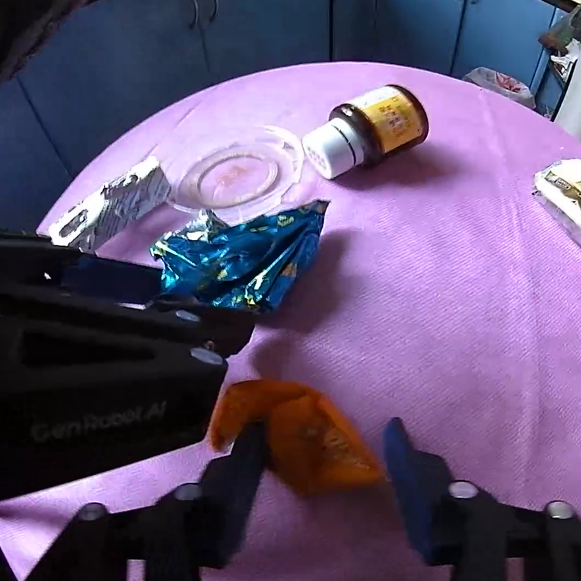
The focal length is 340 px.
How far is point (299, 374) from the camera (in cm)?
13.4
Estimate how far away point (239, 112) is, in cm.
22.1
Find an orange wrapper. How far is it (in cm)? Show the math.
Location: (309, 441)
Edges: (279, 479), (324, 395)
Apparent span = sqrt((324 - 279)^2 + (479 - 395)^2) = 95 px
Real span: about 3.4 cm
Depth = focal length * real span / apparent span = 340 * 3.4 / 95 = 12.2 cm
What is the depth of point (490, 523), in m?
0.062
